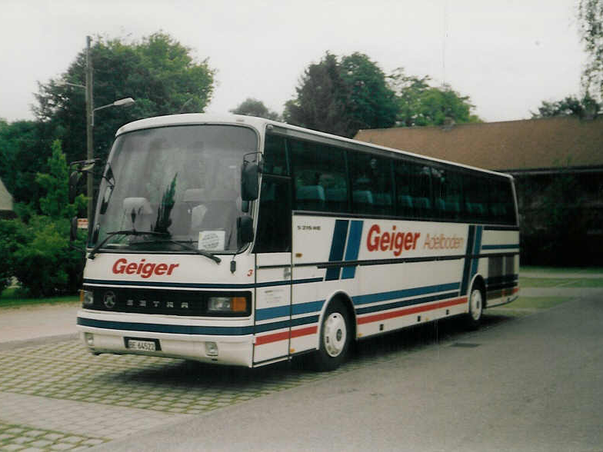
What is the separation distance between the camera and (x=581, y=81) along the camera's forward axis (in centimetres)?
2057

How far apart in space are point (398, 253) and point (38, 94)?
28.7 metres

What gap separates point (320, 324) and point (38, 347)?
5.23 metres

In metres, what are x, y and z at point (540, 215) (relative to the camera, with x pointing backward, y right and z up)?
(-44.12, 13.90, 0.61)

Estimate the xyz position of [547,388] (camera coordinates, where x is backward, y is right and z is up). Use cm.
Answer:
(-878, 285, -188)

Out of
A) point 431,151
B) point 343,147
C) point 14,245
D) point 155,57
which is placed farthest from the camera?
point 431,151

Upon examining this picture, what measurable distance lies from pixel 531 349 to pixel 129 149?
23.5ft

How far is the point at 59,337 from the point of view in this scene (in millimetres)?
13054

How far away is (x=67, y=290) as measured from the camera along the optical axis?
72.4 feet

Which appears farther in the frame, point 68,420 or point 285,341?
point 285,341

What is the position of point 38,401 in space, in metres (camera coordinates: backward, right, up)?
(-8.25, -2.89, -1.93)

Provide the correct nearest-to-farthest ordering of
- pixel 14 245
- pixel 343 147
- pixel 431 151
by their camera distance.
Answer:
pixel 343 147 < pixel 14 245 < pixel 431 151

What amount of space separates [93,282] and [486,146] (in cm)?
4340

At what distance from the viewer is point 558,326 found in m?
15.5

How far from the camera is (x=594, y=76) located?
2034cm

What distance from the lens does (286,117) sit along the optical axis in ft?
144

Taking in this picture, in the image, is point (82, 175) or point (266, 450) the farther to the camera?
point (82, 175)

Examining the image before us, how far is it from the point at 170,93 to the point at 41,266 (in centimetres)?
1692

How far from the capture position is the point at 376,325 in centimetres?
1141

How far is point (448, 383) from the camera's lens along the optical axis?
9.22 m

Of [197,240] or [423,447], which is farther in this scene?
[197,240]

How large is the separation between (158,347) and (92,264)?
4.50ft

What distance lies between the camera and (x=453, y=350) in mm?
12422
